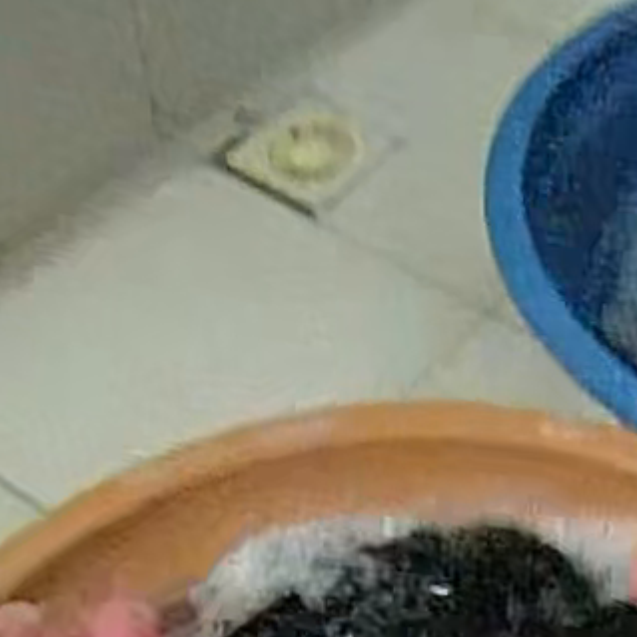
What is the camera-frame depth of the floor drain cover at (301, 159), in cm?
109.4
